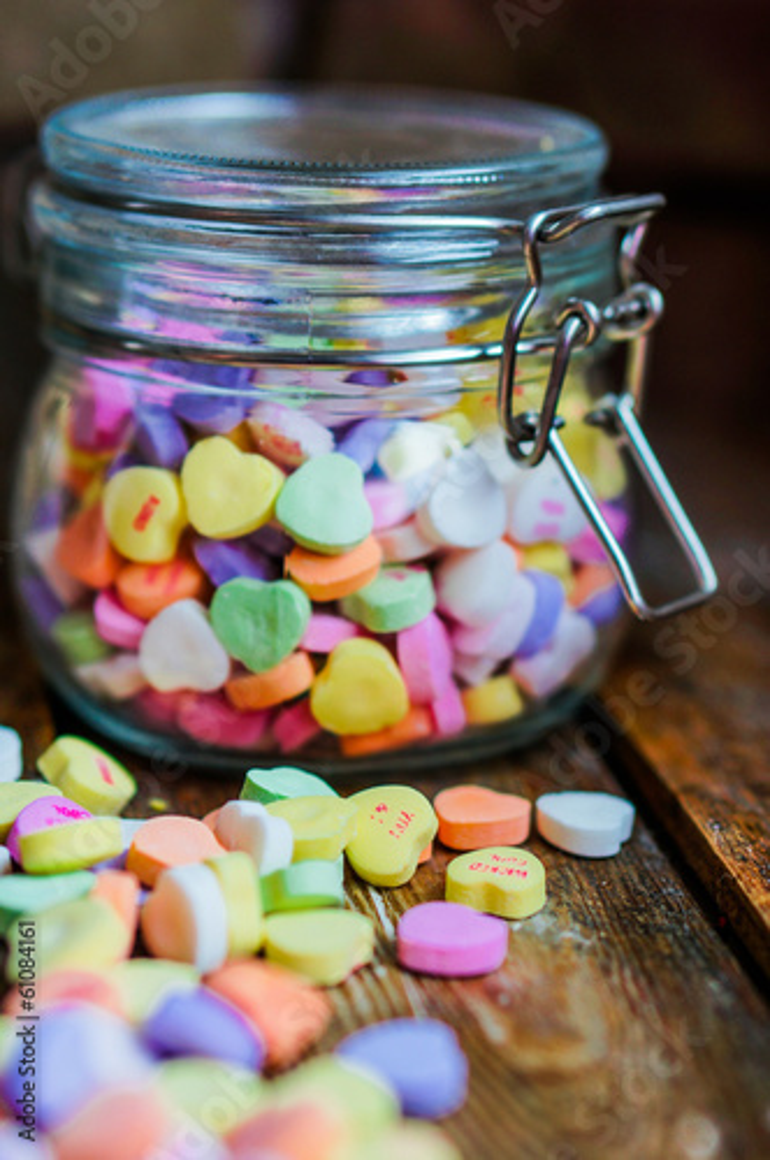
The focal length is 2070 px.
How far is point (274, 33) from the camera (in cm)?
47.3
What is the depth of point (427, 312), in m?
0.322
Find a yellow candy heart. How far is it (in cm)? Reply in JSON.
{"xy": [321, 943], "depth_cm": 28.3}
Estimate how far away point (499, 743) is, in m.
0.345
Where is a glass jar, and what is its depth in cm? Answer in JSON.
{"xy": [330, 423], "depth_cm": 32.2}
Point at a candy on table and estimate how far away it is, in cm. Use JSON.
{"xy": [413, 1063], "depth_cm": 26.2}
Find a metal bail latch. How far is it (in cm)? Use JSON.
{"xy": [611, 409], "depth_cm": 34.3}
